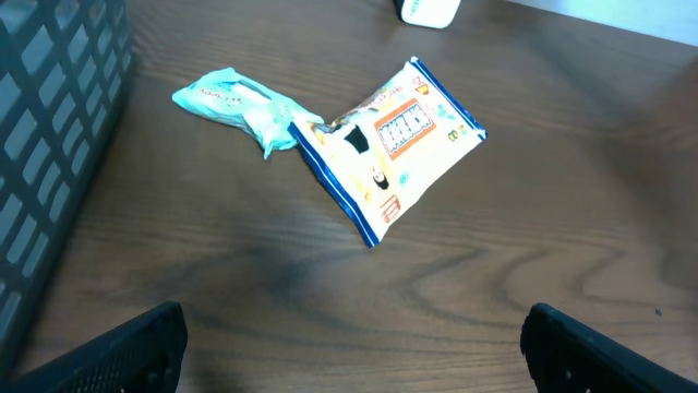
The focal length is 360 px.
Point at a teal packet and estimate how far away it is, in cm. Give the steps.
Position in the image: (231, 99)
Edge pixels: (199, 80), (296, 140)
Size in pixels = √((296 − 199)² + (140 − 80)²) = 114 px
Actual size ≈ 11.1 cm
Distance from the camera = focal length × actual size / size in pixels = 360 × 11.1 / 114 = 35.1 cm
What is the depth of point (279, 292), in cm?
28.3
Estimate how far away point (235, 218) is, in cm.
30.3
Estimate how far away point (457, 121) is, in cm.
40.1
